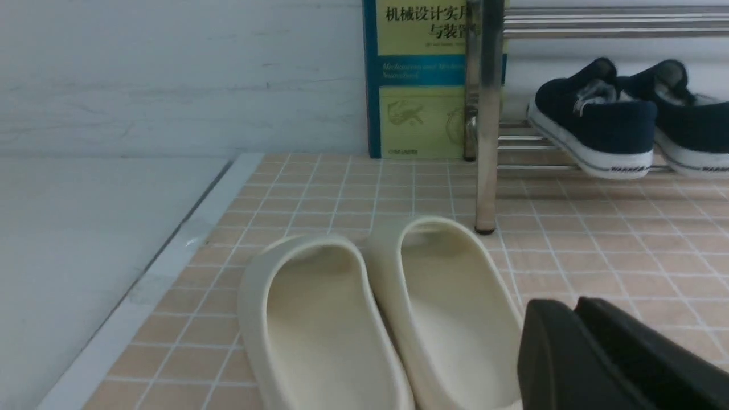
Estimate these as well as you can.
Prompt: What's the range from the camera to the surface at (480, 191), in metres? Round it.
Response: Around 0.54 metres.

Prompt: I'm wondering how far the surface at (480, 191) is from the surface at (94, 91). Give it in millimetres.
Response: That's roughly 638 millimetres.

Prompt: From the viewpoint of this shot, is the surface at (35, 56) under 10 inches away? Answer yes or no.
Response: no

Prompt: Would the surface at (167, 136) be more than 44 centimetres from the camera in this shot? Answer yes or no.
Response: yes

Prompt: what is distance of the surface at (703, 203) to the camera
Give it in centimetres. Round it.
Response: About 62 centimetres from the camera.

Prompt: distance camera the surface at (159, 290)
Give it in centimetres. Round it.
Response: Around 50 centimetres.

